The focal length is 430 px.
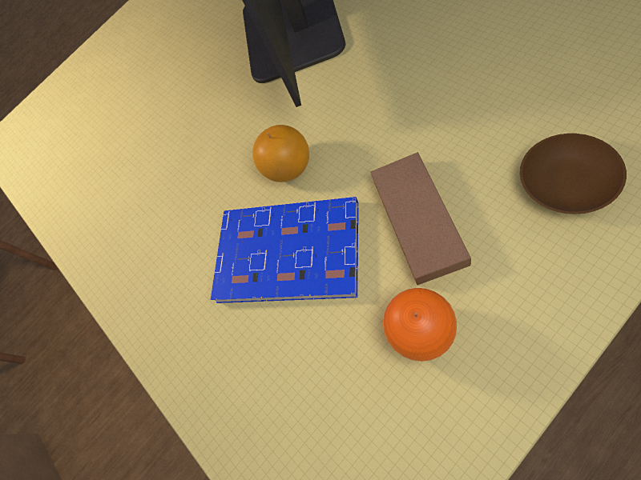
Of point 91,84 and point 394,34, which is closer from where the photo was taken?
point 394,34

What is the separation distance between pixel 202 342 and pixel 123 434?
108.3cm

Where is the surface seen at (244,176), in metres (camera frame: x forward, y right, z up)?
(0.666, -0.118, 0.099)

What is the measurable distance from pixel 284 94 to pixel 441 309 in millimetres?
455

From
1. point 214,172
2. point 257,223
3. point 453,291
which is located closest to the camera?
point 453,291

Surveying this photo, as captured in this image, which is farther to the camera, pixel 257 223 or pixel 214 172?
pixel 214 172

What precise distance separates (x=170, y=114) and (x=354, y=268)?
1.558 ft

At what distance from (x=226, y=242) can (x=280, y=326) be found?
0.479 feet

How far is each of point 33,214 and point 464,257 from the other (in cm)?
74.4

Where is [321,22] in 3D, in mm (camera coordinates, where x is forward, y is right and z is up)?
(741, 2, 378)

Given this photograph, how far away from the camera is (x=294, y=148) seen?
580 mm

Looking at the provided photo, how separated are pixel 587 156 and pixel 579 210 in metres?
0.08

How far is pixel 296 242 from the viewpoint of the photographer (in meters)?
0.57

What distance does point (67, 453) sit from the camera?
4.698 feet

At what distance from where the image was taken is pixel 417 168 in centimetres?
55.3

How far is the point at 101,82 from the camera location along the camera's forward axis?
2.874ft

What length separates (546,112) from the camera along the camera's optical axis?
1.840 ft

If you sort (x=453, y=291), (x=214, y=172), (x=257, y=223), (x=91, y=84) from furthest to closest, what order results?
(x=91, y=84)
(x=214, y=172)
(x=257, y=223)
(x=453, y=291)

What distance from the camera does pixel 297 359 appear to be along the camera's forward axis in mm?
525

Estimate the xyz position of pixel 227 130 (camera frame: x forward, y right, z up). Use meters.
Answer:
(0.717, -0.156, 0.185)

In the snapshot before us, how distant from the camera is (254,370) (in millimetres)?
535

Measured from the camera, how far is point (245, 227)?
605mm

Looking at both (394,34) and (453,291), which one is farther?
(394,34)
